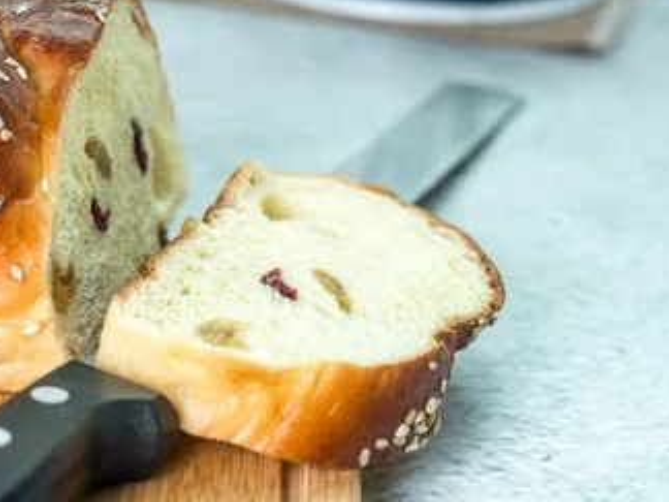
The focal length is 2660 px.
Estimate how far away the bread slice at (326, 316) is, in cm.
56.6
